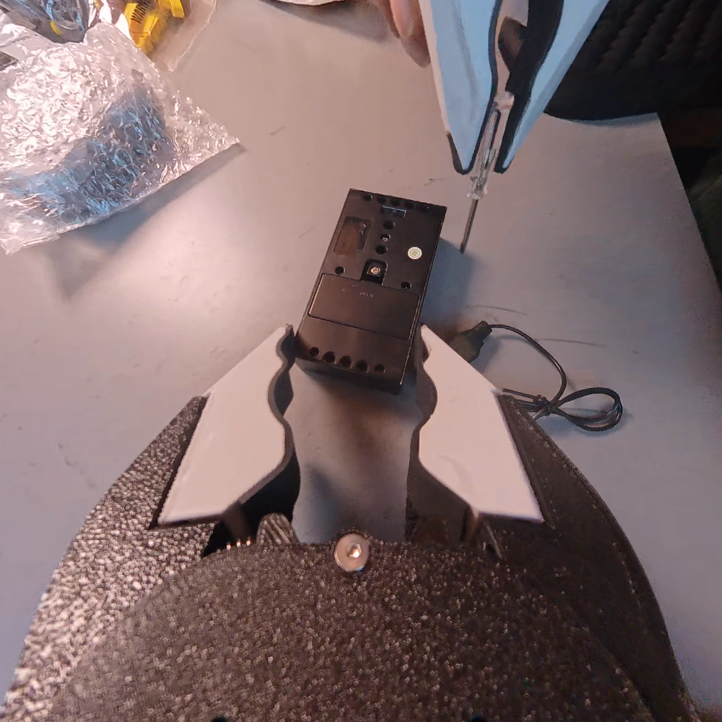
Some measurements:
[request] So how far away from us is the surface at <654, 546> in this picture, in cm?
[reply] 13.7 cm.
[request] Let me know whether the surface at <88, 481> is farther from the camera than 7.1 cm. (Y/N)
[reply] Y.
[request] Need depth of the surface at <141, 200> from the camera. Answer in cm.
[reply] 20.6 cm.
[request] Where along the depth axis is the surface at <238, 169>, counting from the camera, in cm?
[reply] 21.2 cm.
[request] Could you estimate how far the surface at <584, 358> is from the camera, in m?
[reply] 0.163 m.
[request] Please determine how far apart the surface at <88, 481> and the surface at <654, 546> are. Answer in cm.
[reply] 27.3 cm.
